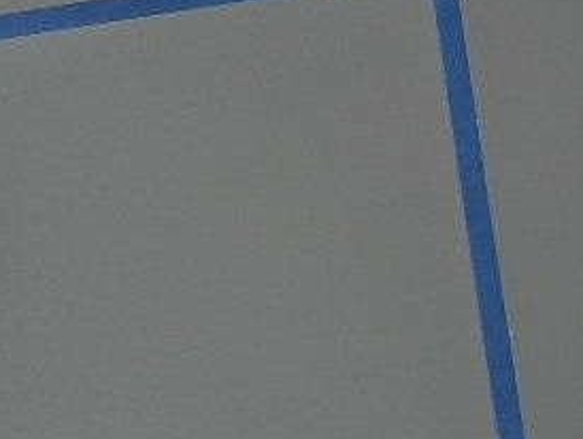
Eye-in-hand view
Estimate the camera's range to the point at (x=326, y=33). 388 millimetres
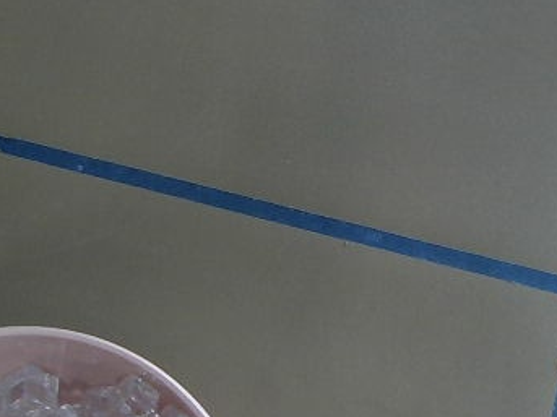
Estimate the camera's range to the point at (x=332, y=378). 402 millimetres
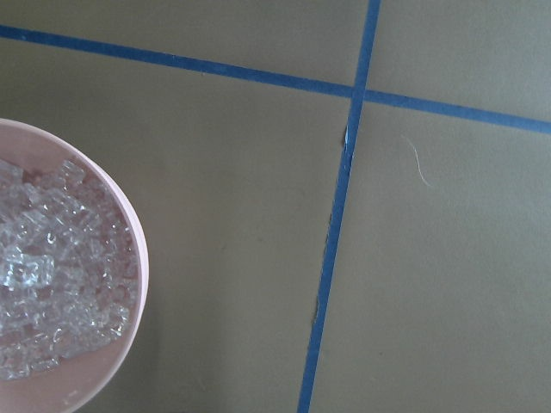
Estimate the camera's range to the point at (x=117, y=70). 338 millimetres
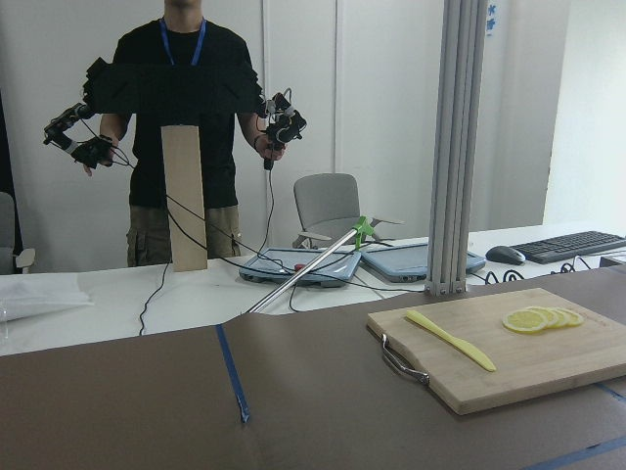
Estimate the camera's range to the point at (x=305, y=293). 1102 millimetres
